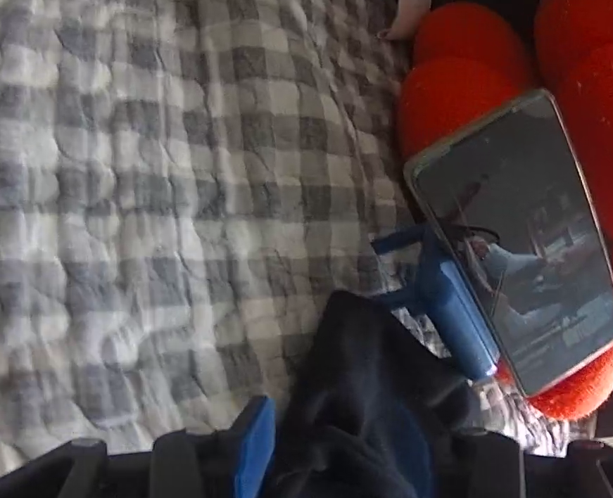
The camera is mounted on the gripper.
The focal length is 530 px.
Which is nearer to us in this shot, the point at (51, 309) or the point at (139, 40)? The closer one is the point at (51, 309).
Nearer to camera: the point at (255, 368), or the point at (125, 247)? The point at (125, 247) sits closer.
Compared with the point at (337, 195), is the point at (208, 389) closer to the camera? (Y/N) Y
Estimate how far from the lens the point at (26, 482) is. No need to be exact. 8 cm from the camera.
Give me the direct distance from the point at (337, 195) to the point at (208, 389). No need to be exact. That's roughly 12 cm.
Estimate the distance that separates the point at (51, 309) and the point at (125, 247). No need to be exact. About 4 cm apart.
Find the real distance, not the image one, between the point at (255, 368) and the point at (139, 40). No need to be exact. I'd say 15 cm.
